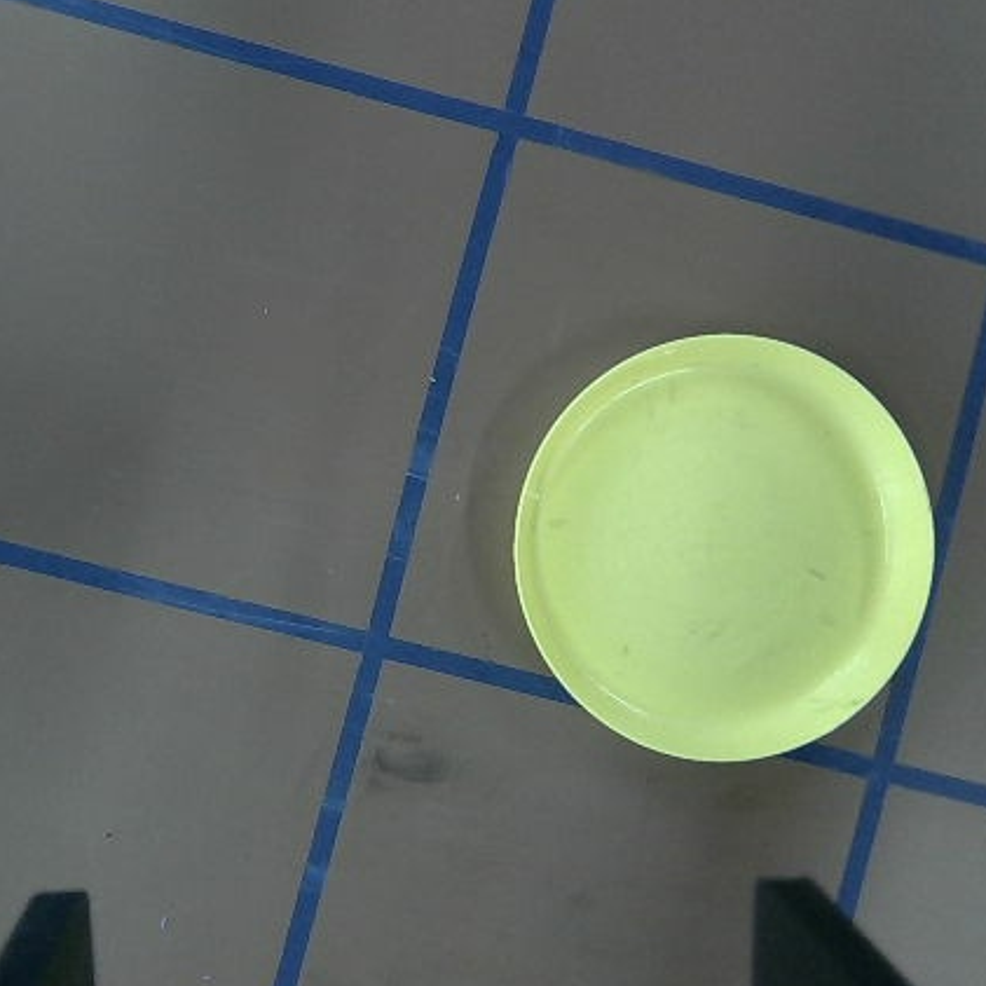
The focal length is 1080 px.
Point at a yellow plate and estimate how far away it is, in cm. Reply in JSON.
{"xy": [727, 544], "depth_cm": 48.0}
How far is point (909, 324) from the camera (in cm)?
48.6
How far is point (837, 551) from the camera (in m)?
0.481
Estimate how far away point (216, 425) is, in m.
0.473
